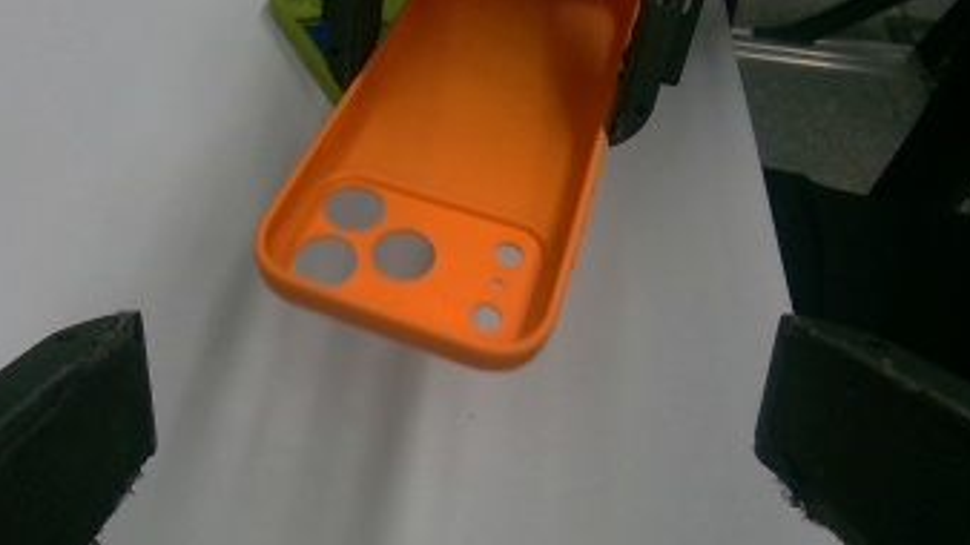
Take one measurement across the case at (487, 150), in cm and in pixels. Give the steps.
Physical size ≈ 7.5 cm
Edges: (342, 102), (596, 187)
Apparent size = sqrt((596 - 342)^2 + (187 - 102)^2) = 268 px
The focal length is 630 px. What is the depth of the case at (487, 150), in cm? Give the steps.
Distance = focal length * physical size / apparent size = 630 * 7.5 / 268 = 17.6 cm
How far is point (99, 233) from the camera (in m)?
0.266
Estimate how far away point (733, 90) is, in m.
0.328
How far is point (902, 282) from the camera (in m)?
0.367
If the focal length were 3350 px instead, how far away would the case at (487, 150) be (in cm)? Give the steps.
Distance = focal length * physical size / apparent size = 3350 * 7.5 / 268 = 93.8 cm
